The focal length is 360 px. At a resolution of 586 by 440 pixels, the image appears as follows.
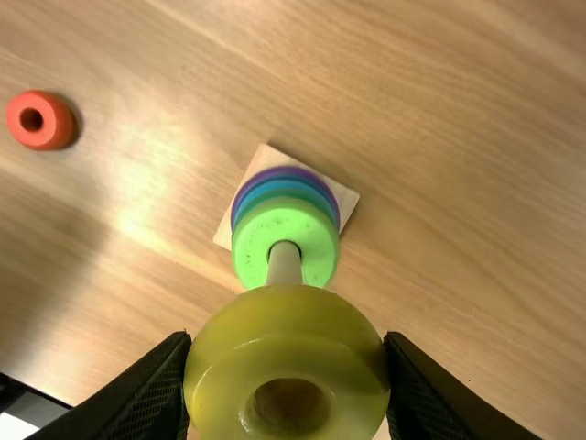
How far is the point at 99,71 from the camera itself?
0.868 ft

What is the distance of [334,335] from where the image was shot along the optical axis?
0.082m

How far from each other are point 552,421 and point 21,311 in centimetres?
48.9

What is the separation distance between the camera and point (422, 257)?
29.4cm

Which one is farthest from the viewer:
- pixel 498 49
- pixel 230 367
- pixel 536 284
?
pixel 536 284

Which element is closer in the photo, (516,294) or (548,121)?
(548,121)

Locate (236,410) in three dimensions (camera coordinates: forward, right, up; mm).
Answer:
(84, -12, -45)

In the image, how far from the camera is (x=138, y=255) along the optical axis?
0.294 m

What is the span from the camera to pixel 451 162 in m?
0.278

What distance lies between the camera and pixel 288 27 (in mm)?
258

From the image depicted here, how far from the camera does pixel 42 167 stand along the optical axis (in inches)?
11.01

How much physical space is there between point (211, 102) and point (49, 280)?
0.667ft

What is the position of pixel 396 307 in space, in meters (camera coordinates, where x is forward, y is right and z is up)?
(0.303, 0.093, -0.073)

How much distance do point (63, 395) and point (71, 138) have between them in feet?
0.762

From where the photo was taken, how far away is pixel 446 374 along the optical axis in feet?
0.222

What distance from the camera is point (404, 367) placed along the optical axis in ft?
0.252

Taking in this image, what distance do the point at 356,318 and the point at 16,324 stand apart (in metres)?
0.341

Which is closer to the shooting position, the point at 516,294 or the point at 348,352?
the point at 348,352

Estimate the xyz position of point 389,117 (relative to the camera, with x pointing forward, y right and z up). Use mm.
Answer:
(271, 78, 79)

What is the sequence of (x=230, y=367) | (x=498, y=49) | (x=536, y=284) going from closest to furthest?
(x=230, y=367) → (x=498, y=49) → (x=536, y=284)

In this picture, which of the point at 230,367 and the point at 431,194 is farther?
the point at 431,194

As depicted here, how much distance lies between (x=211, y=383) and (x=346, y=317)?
3.6cm

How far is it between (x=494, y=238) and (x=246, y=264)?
22.5 centimetres
